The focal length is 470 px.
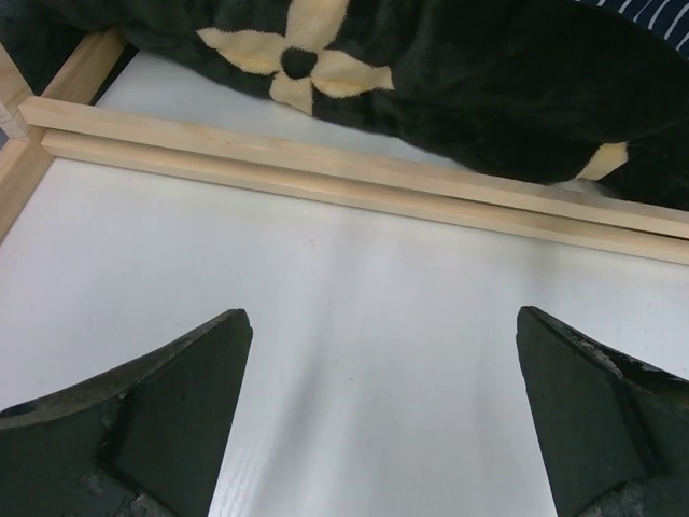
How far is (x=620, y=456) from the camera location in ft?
0.256

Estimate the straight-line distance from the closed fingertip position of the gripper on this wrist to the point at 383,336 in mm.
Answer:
133

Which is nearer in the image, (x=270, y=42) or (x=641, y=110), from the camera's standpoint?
(x=641, y=110)

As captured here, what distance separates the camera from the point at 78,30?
0.338 m

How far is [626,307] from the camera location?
0.296 m

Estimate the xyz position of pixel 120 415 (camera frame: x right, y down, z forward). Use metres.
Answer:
(-0.038, 0.027, 0.083)

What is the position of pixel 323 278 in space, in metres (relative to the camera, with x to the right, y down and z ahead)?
(-0.012, 0.013, 0.295)

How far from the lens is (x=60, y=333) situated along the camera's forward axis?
0.271 meters

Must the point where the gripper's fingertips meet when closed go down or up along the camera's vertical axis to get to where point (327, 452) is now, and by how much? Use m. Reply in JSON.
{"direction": "down", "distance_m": 0.083}

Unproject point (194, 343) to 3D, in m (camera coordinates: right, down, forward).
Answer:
(-0.036, 0.020, 0.115)

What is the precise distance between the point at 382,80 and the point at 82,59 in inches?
8.43

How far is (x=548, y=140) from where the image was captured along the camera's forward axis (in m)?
0.308

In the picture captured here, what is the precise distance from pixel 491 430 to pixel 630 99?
0.705ft

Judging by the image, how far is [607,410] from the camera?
0.083 metres

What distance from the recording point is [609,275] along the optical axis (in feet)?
1.006

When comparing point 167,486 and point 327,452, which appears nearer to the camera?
point 167,486

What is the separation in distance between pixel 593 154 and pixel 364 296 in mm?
189

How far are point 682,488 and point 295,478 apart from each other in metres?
0.209

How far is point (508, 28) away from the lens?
0.257 meters

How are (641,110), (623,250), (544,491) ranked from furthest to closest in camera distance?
(623,250) → (641,110) → (544,491)

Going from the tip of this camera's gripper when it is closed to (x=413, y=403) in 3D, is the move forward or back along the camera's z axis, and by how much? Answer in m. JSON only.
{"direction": "forward", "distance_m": 0.111}

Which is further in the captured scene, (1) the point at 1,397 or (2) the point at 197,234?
(2) the point at 197,234

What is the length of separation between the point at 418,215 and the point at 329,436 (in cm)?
15.1

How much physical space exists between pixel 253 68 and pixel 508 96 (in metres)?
0.178

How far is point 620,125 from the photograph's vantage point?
28.2cm

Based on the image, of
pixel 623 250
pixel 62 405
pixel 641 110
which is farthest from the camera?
pixel 623 250

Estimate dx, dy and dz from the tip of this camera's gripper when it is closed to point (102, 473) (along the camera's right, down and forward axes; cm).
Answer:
(-5.1, 1.6, -7.0)
